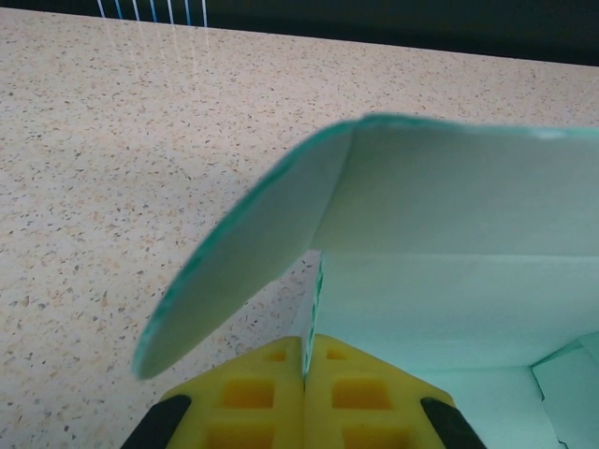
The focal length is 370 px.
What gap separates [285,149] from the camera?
0.946 feet

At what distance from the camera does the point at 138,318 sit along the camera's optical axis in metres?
0.20

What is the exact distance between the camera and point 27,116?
0.919 ft

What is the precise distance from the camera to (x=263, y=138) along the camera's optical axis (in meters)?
0.29

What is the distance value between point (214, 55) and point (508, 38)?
0.35 meters

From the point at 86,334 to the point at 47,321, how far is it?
0.90 inches

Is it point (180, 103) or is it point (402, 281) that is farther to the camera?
point (180, 103)

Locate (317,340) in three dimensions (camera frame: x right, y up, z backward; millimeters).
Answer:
(4, -27, -85)

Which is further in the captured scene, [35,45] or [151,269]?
[35,45]

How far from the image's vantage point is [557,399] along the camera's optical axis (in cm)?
17.8

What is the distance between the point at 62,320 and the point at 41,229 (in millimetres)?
66

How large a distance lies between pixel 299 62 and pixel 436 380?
31.2cm

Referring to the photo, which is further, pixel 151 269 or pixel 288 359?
pixel 151 269

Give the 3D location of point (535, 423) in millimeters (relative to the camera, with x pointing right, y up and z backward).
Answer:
(119, -101, -182)

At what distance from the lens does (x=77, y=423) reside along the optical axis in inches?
6.50

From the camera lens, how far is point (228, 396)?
6.9 centimetres

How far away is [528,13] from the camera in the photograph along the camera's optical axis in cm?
41.3
